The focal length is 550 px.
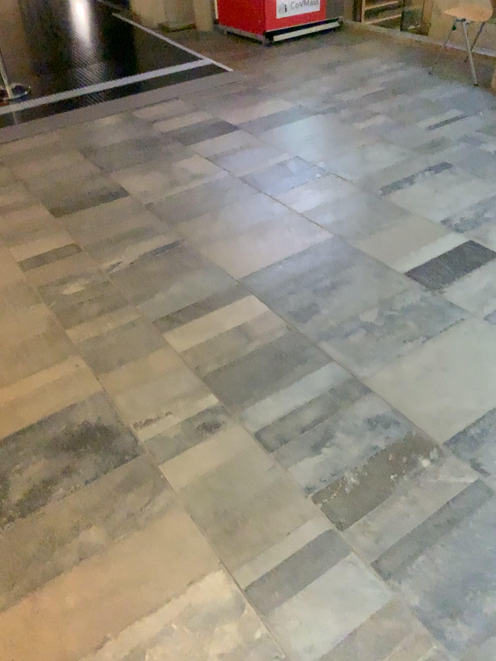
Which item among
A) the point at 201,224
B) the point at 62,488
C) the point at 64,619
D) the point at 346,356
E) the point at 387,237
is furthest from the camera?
the point at 201,224

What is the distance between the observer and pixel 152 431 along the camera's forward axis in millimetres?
1833

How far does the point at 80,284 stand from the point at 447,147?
8.02ft

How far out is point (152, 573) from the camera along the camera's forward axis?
145 cm

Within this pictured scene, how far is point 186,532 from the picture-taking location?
1538 millimetres

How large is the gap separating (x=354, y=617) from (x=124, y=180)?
9.09 feet

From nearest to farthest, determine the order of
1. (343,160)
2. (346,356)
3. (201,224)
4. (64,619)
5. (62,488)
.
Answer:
(64,619)
(62,488)
(346,356)
(201,224)
(343,160)

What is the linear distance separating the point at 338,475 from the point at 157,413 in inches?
25.4

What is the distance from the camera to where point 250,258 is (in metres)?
2.62

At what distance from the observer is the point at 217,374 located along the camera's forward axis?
6.63 feet

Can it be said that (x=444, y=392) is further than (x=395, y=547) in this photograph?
Yes

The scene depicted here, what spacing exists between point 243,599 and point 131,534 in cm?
36

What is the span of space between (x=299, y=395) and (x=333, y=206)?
1396 millimetres

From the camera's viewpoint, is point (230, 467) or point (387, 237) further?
point (387, 237)

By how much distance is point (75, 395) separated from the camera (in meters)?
1.98

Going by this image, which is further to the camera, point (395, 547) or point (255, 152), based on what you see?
point (255, 152)

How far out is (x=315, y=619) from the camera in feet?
4.39

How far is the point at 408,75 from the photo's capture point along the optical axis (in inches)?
190

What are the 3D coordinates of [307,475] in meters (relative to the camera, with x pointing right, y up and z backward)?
(0.18, -0.46, -1.66)

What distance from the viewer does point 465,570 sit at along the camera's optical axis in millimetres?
1412

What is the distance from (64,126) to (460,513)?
3904mm

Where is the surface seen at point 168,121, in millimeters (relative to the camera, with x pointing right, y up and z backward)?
(-601, 1538, -4180)

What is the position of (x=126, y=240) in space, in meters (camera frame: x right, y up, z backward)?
(-0.61, 0.43, -2.81)
